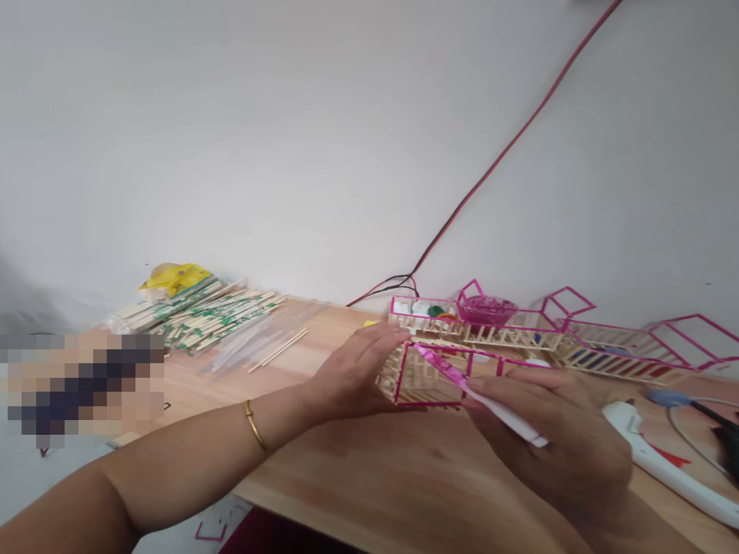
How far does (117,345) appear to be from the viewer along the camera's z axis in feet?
1.367

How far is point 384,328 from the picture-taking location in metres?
0.294

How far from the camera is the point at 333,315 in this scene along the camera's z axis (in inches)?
19.96

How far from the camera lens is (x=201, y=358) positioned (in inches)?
12.92

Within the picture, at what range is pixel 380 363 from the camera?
258mm

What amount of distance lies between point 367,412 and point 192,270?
1.429 feet

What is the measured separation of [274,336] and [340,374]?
20.4cm

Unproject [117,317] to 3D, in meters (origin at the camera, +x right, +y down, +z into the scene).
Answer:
(-0.426, 0.095, 0.318)

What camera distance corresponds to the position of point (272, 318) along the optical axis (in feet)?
1.463

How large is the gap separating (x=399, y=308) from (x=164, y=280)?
44.2 cm

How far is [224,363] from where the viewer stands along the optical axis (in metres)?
0.329

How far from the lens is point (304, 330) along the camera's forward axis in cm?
44.0

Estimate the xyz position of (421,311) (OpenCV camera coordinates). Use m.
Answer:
(0.086, 0.084, 0.494)

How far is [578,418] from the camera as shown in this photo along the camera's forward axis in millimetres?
207

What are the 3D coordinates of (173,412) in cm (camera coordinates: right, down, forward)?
(-24.0, 22.6, 24.8)
